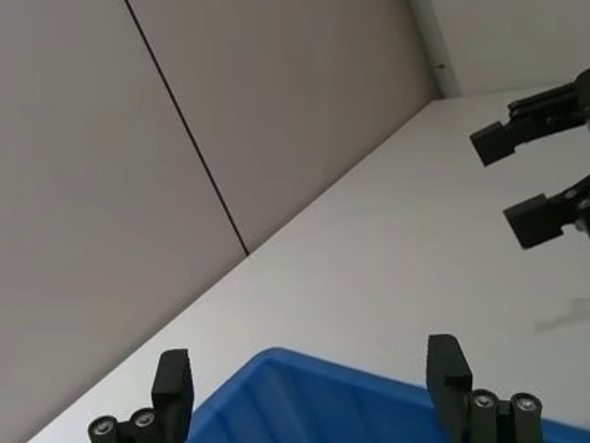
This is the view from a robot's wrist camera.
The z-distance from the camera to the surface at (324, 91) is 731 mm.
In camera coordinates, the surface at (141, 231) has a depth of 565 mm.
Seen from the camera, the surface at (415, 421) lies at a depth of 272 mm.
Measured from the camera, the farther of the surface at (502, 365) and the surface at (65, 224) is the surface at (65, 224).
